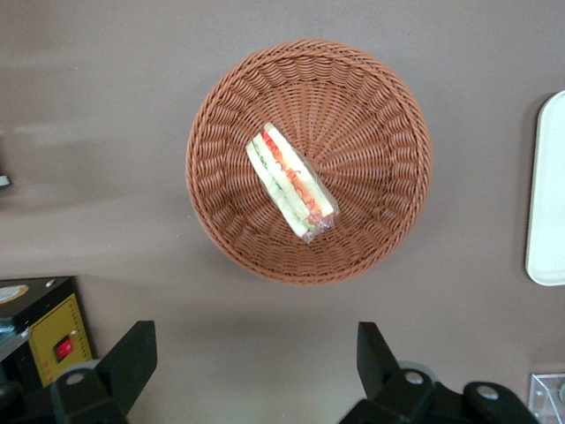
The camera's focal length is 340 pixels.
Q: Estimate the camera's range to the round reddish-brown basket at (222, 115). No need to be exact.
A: The range from the camera to the round reddish-brown basket at (222, 115) is 41 cm.
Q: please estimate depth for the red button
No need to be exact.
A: The camera sees the red button at a depth of 49 cm.
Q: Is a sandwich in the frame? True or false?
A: True.
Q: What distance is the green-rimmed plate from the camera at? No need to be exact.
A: I'd need a view that shows the green-rimmed plate, and this one doesn't.
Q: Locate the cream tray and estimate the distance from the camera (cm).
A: (547, 194), 46 cm
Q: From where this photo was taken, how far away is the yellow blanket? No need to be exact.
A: This photo doesn't show any yellow blanket.
